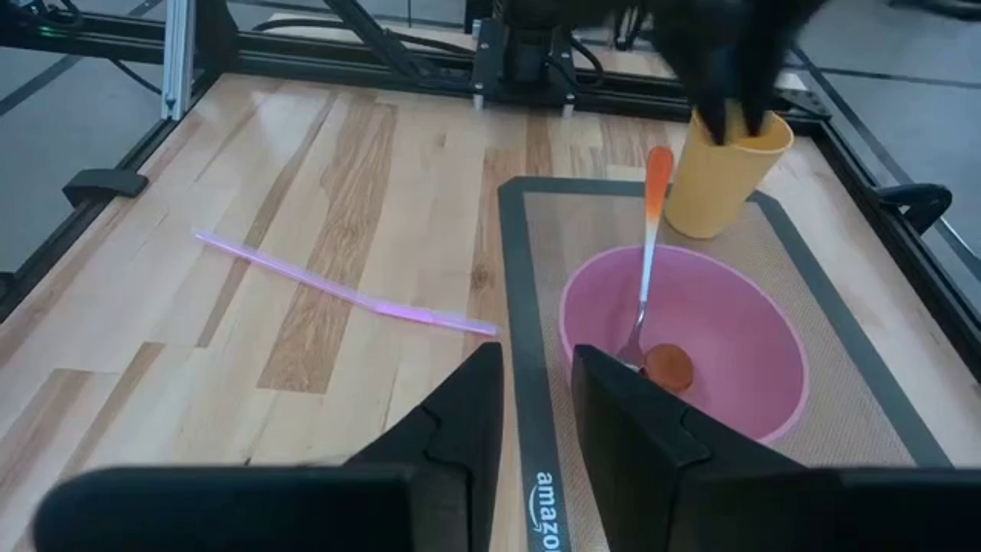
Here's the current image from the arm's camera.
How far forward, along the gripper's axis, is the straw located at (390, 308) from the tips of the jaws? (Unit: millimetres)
251 millimetres
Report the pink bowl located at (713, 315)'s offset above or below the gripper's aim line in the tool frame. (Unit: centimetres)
9.1 centimetres down
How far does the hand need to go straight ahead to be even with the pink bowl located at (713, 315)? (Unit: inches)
8.8 inches
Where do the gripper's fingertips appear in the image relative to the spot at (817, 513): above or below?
above
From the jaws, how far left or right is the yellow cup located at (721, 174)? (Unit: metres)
0.177 metres to the right
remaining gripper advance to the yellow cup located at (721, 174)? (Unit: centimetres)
31.6 centimetres
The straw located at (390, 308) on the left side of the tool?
yes
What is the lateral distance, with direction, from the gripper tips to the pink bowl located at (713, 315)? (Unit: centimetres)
14.6 centimetres to the right
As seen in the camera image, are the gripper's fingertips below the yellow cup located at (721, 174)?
yes
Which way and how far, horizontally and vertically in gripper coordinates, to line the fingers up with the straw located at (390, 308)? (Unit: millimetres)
89 millimetres to the left / 99 millimetres down
